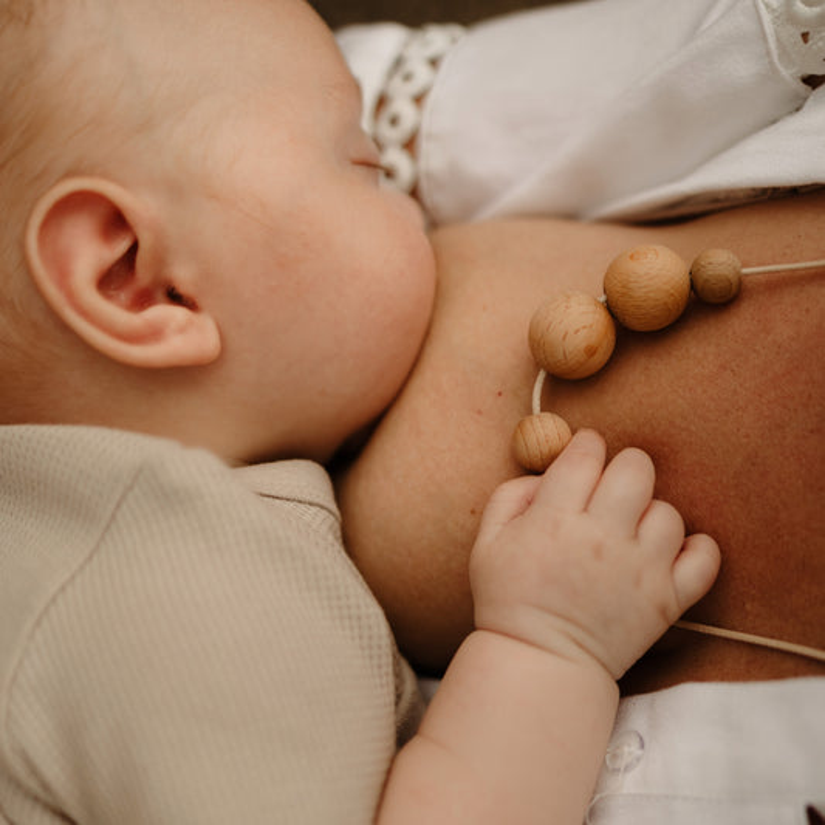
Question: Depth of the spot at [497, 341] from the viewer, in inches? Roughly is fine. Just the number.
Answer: 12

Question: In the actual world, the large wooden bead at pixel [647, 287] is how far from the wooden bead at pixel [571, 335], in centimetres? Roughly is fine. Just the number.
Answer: 2

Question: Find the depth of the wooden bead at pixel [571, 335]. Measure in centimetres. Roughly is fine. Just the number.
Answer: 28

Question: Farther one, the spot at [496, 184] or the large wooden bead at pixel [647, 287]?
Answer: spot at [496, 184]

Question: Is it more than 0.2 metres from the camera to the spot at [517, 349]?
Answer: Yes

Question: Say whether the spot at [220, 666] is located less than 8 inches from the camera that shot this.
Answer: No

